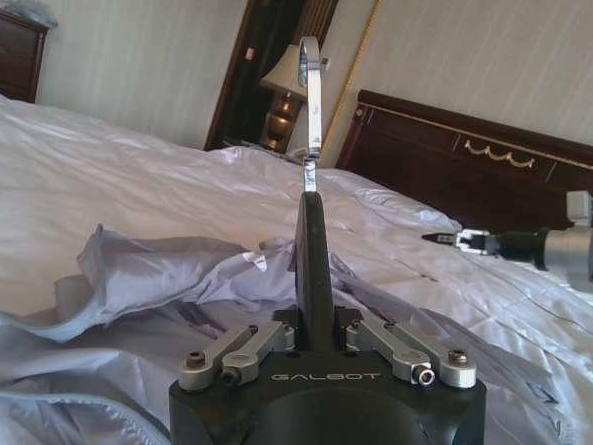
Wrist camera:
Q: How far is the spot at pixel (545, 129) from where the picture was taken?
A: 188 cm.
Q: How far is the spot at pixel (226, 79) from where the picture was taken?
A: 384 cm.
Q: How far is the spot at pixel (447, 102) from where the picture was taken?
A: 224 cm.
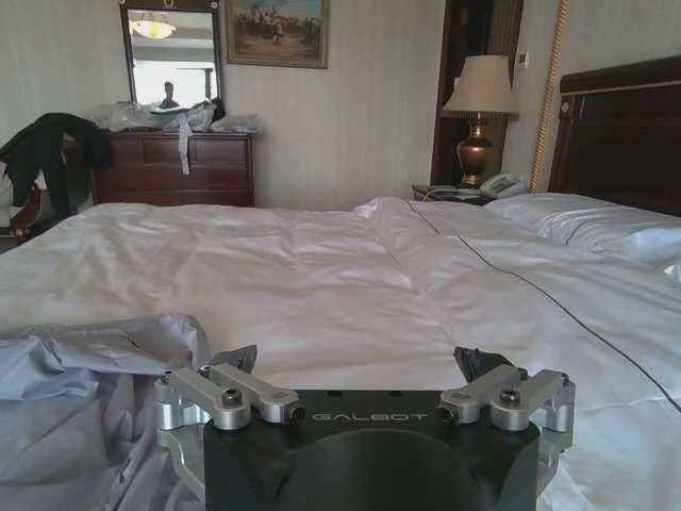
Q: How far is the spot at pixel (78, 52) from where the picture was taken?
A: 316 cm.
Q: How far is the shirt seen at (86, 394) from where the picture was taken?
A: 53 cm.
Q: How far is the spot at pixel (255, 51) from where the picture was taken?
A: 331 cm.
